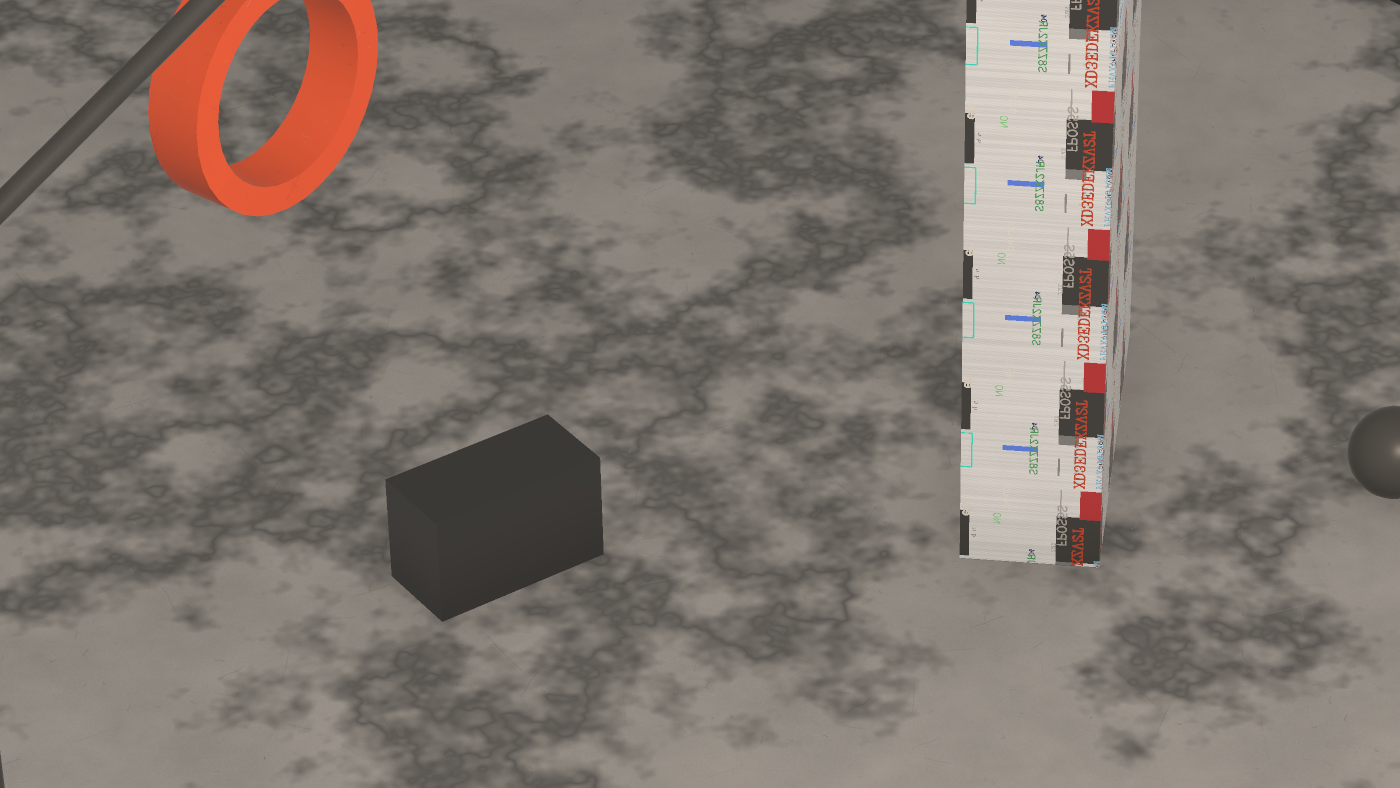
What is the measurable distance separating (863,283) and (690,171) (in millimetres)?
128

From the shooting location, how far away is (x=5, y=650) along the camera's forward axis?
2.03 m

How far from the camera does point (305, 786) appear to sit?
1.95 meters

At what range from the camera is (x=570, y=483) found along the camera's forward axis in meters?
2.05

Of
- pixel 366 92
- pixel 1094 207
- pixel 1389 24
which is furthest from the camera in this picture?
pixel 1389 24

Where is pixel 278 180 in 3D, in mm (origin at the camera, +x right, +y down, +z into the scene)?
(-156, -79, 1822)

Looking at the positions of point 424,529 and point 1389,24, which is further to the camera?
point 1389,24

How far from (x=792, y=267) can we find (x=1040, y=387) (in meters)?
0.27

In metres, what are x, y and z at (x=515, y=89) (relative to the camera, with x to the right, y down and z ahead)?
(-0.090, -0.149, 2.402)

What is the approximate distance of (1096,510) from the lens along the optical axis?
204.8 cm

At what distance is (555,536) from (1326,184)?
18.34 inches

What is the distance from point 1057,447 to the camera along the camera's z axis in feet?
6.67

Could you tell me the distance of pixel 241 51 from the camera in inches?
95.98

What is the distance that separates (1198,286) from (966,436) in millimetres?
247

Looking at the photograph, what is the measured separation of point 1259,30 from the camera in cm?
243.5

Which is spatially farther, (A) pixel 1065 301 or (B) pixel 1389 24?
(B) pixel 1389 24

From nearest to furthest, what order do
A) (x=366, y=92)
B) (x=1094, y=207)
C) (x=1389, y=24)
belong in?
(x=366, y=92)
(x=1094, y=207)
(x=1389, y=24)

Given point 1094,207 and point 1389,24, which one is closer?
point 1094,207

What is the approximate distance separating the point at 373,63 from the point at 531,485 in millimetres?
260

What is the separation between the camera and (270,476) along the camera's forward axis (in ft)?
7.00

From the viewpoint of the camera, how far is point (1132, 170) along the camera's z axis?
6.998 ft

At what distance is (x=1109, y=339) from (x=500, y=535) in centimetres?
26.5

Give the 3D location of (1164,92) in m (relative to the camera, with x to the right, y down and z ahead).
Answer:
(0.226, -0.146, 2.387)
